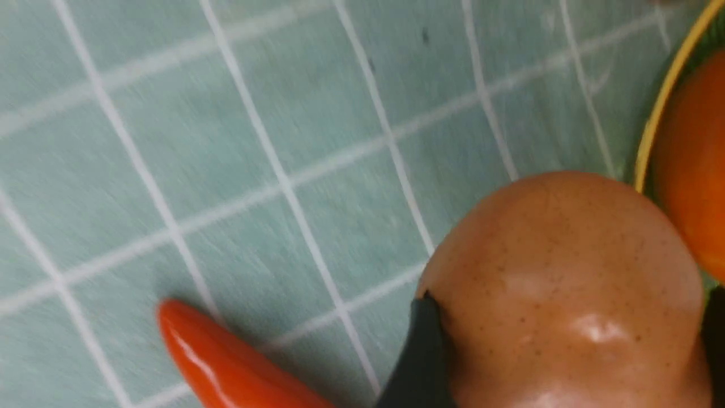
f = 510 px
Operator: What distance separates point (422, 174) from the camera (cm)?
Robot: Point (422, 174) sits 19 cm from the camera.
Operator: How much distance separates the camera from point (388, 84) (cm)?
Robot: The z-distance from the camera to point (388, 84) is 19 cm.
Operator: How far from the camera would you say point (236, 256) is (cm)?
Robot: The distance between the camera and point (236, 256) comes out to 18 cm.
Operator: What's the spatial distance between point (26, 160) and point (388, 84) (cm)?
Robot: As the crow flies, point (26, 160) to point (388, 84) is 12 cm.
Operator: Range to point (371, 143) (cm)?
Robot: Along the camera's viewing axis, point (371, 143) is 19 cm out.
